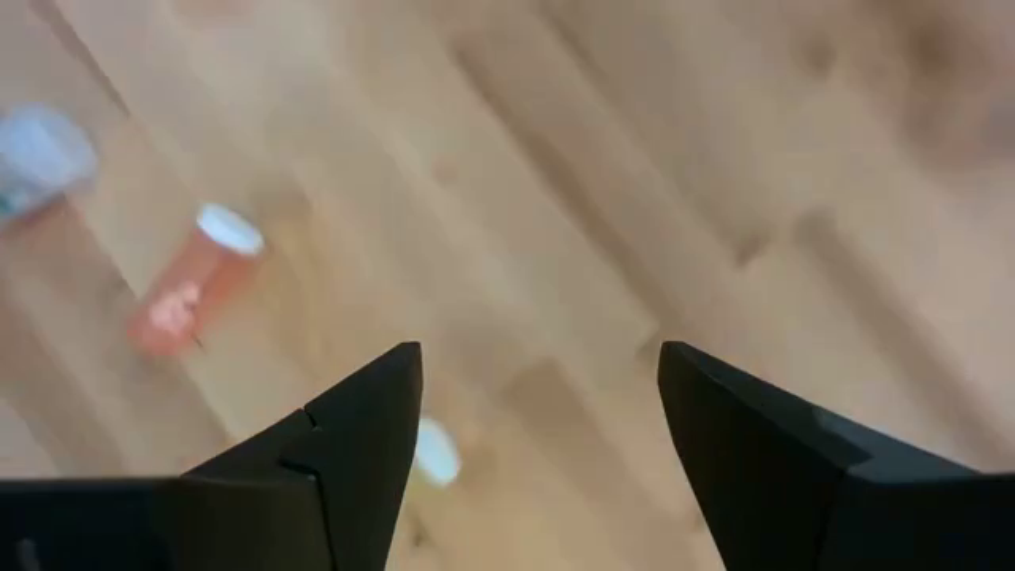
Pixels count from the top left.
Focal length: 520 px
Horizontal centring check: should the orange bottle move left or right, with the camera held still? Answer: right
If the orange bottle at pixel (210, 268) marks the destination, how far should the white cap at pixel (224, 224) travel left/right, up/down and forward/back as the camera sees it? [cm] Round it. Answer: left by 1; down by 2; forward by 1
